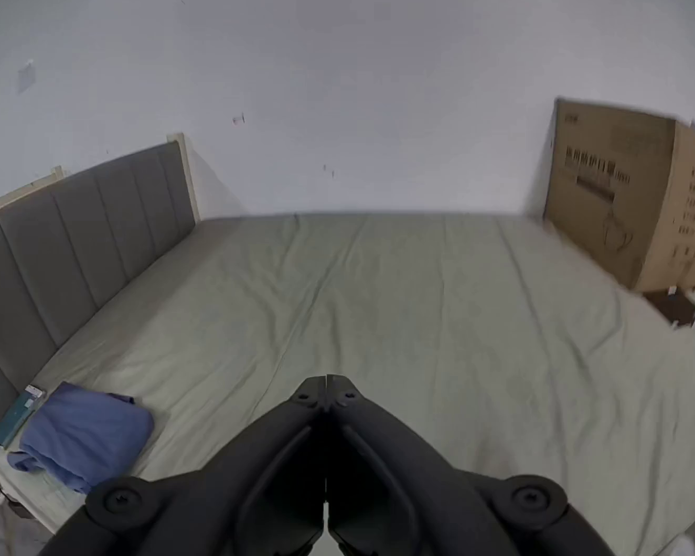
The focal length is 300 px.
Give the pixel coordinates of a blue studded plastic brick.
I can't see the blue studded plastic brick here.
